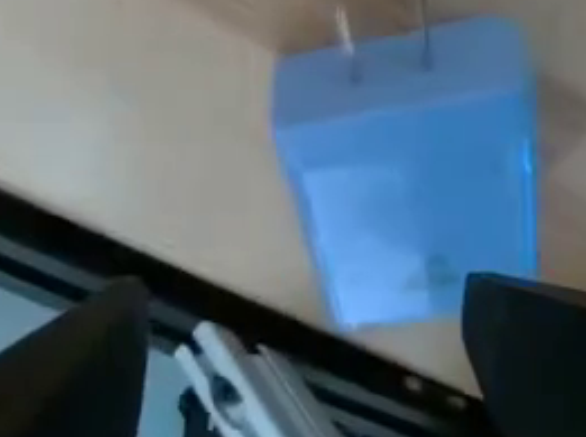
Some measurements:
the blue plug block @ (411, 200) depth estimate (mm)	134
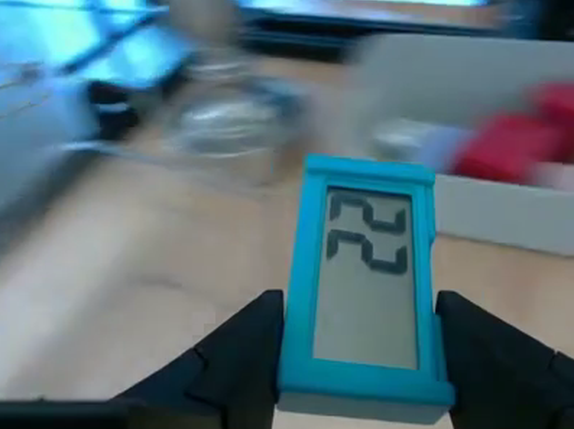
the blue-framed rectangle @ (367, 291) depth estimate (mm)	101
